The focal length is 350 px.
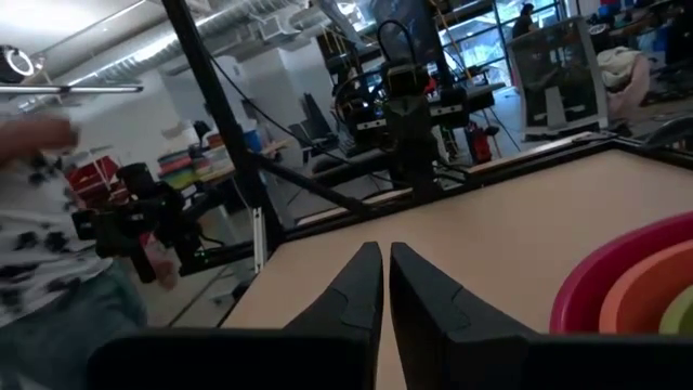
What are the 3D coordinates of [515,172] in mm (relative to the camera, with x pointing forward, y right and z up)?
(730, 349, 50)

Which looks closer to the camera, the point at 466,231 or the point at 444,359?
the point at 444,359

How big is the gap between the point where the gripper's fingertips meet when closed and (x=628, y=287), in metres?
0.180

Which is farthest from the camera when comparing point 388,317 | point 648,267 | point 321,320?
point 388,317

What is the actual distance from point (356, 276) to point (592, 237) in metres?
0.456

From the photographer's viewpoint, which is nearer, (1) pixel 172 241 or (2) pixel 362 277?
(2) pixel 362 277

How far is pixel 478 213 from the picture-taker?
62.1 centimetres

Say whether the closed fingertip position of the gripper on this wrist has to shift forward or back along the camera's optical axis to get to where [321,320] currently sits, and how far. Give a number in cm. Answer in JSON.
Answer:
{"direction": "back", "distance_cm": 4.8}

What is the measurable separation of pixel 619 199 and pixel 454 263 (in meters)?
0.250

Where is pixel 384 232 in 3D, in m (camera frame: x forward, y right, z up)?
(0.694, 0.072, -0.070)

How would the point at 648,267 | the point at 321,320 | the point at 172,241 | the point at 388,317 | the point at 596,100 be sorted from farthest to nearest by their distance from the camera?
the point at 596,100
the point at 172,241
the point at 388,317
the point at 648,267
the point at 321,320

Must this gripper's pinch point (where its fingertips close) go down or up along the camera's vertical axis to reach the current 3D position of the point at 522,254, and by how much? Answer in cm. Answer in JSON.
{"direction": "down", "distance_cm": 5.5}

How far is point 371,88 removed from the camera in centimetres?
66.0

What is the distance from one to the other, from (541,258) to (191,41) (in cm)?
73.8

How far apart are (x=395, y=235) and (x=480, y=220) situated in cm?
15.4

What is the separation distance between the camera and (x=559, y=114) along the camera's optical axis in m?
1.685

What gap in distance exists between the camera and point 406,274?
0.084m

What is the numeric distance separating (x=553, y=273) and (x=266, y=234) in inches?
23.63

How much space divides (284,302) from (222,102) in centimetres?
44.1

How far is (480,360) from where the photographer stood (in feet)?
0.161

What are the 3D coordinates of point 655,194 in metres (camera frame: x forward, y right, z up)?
(0.467, 0.413, 0.003)

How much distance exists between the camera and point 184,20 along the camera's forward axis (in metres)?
0.704

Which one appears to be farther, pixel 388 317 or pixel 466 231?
pixel 466 231

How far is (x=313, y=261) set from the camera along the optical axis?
0.677 metres

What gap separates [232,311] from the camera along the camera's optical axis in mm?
593

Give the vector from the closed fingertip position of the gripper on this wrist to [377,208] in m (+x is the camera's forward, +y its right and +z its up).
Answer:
(0.678, 0.055, -0.008)

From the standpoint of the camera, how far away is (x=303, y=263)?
2.240 feet
